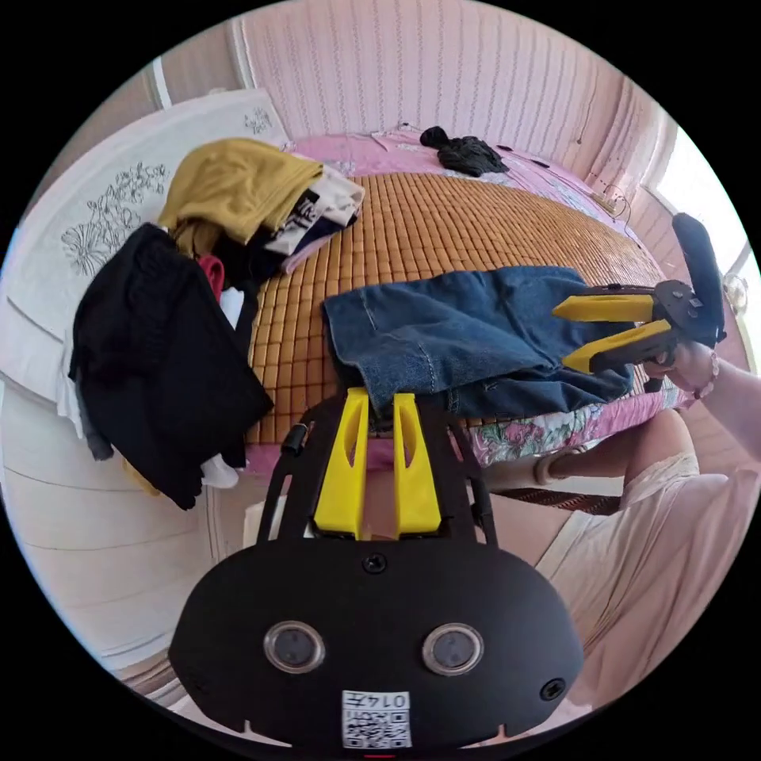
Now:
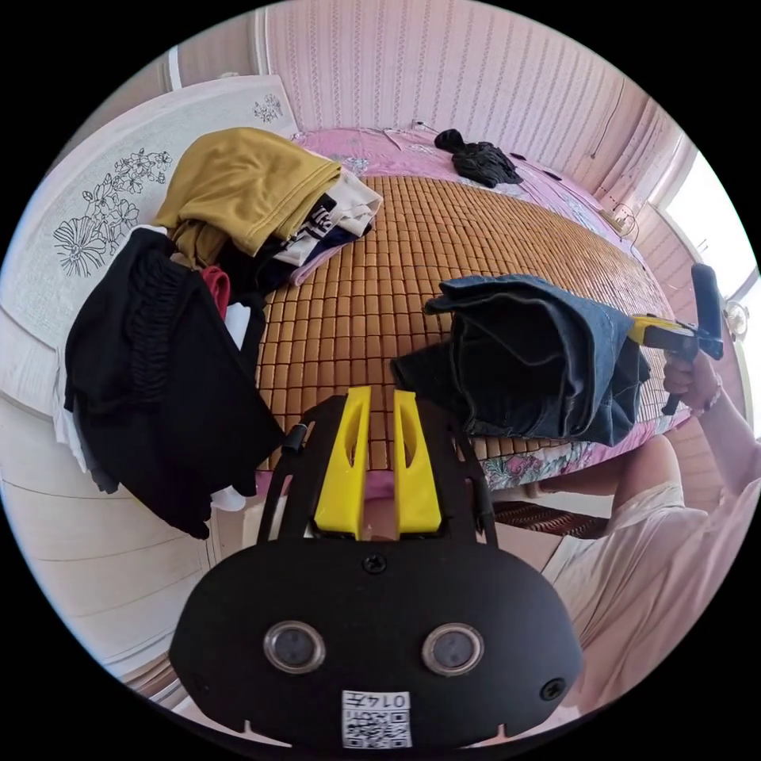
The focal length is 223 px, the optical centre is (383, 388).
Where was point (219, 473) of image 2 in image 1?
[209, 443]
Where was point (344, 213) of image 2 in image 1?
[328, 205]
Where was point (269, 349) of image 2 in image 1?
[262, 330]
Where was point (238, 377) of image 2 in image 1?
[231, 352]
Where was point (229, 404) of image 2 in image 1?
[220, 373]
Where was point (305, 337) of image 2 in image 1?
[296, 318]
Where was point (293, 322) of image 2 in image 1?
[285, 305]
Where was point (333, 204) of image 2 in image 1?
[316, 197]
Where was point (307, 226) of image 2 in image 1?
[294, 217]
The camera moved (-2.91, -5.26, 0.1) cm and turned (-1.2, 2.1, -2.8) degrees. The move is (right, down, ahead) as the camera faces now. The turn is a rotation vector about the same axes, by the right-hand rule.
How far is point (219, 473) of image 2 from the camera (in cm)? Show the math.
Match in image 1: (209, 443)
Lens distortion: too large to triangulate
Depth ≈ 22.3 cm
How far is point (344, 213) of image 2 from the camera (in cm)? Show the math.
Match in image 1: (328, 205)
Lens distortion: too large to triangulate
Depth ≈ 32.4 cm
